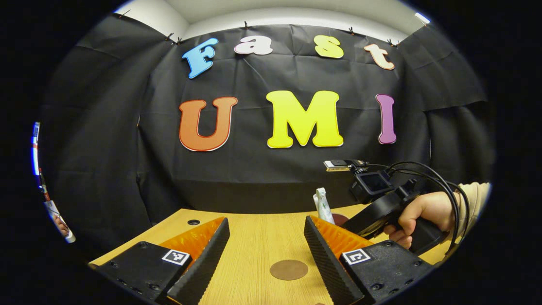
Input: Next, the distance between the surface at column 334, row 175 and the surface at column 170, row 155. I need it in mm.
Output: Close to 740 millimetres.
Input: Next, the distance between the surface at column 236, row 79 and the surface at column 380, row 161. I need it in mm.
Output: Close to 861 millimetres.
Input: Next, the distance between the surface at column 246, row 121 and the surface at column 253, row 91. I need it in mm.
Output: Close to 168 millimetres.
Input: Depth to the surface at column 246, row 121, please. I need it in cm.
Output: I'd estimate 64.9 centimetres.
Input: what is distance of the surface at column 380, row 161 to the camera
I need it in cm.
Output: It's 65.5 centimetres away.
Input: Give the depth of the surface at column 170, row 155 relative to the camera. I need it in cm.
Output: Around 58.1 centimetres.
